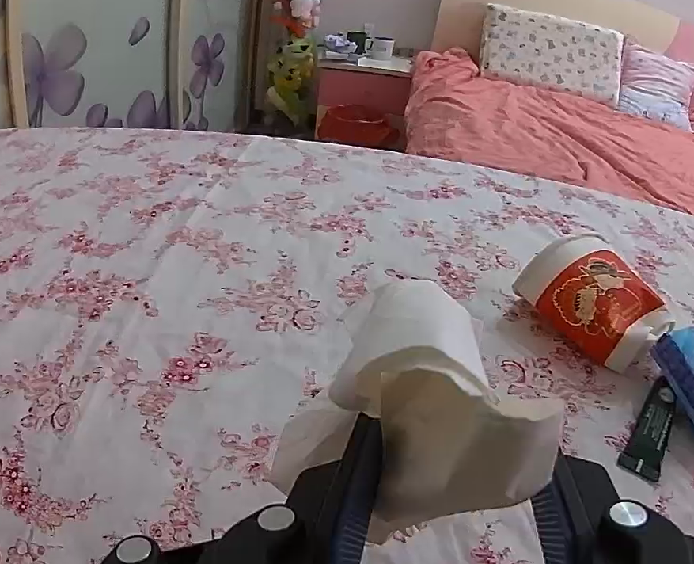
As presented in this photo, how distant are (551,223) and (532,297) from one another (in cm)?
15.0

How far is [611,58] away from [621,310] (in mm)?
2209

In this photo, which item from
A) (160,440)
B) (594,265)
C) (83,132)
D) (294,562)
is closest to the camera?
(294,562)

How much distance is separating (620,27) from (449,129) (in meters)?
1.378

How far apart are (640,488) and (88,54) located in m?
1.453

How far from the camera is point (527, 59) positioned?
1.913m

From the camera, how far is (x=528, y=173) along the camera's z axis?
3.724ft

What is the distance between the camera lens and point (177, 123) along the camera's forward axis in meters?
1.719

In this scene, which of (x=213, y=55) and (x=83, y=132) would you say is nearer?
(x=83, y=132)

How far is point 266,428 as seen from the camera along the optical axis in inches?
8.52

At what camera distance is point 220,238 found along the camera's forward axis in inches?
13.21

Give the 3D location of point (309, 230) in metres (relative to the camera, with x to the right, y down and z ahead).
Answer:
(-0.027, -0.037, 0.351)

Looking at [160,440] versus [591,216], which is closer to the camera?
[160,440]

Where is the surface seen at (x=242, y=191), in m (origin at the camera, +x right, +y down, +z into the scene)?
(-0.088, -0.074, 0.393)

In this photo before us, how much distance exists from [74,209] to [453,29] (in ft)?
7.084

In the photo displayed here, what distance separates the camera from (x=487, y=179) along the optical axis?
45.7 centimetres

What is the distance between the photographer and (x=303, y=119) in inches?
92.00

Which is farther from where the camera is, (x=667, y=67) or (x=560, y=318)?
(x=667, y=67)

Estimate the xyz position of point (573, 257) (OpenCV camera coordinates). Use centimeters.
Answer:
(13.7, -1.6, 27.5)

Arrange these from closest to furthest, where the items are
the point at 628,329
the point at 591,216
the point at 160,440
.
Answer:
the point at 160,440 < the point at 628,329 < the point at 591,216

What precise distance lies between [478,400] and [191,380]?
18.0cm

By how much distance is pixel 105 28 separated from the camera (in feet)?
3.745

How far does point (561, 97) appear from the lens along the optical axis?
6.065 feet
